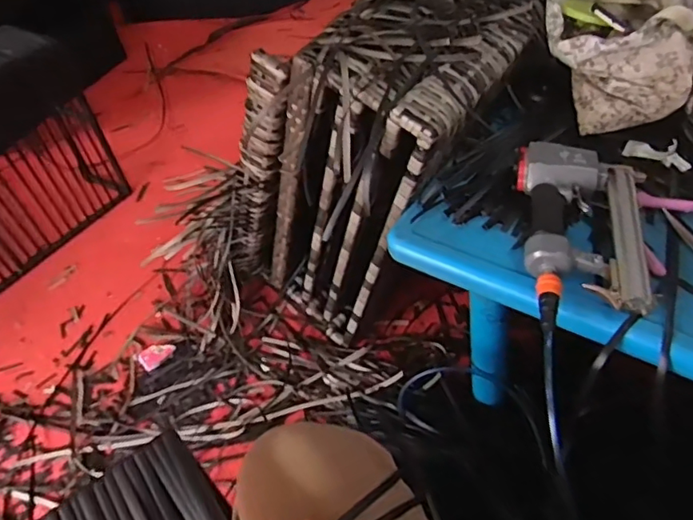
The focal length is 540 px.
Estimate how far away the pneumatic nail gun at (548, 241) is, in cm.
66.0
